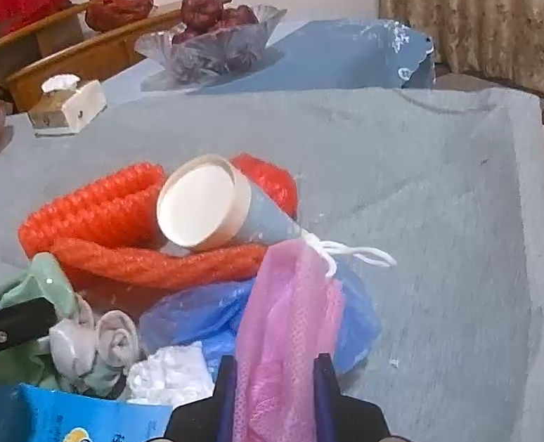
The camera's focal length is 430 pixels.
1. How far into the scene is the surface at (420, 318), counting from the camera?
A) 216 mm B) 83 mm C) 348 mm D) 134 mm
A)
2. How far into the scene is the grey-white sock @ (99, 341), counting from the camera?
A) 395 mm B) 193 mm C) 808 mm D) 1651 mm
B)
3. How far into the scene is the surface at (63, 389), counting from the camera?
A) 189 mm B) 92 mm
A)
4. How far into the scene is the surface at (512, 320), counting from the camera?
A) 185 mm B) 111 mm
A)
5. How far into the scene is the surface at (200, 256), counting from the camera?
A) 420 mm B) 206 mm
B)
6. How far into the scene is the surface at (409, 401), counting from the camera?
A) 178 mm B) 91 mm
A)
